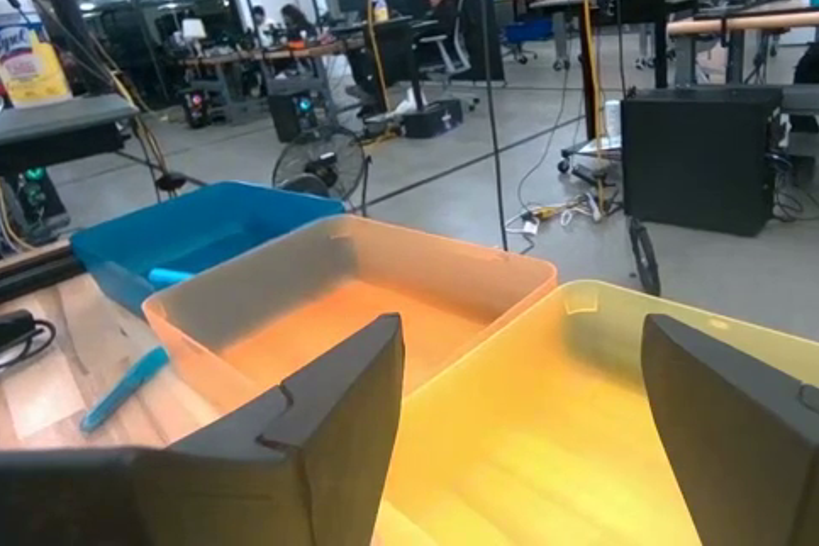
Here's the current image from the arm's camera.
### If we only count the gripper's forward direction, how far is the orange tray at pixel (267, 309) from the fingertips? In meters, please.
0.326 m.

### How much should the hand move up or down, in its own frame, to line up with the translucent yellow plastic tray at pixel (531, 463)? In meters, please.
Down 0.160 m.

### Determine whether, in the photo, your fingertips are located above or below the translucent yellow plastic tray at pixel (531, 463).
Above.

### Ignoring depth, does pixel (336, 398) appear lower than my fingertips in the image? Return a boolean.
True.

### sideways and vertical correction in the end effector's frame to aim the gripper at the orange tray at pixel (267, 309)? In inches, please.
Left 7.5 in / down 6.4 in.

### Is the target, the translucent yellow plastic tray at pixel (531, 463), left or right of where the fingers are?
Right.

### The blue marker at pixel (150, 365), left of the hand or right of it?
Left.

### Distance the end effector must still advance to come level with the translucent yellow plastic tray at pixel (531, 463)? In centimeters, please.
14.1 cm.

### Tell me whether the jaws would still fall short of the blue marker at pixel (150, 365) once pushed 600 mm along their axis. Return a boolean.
False

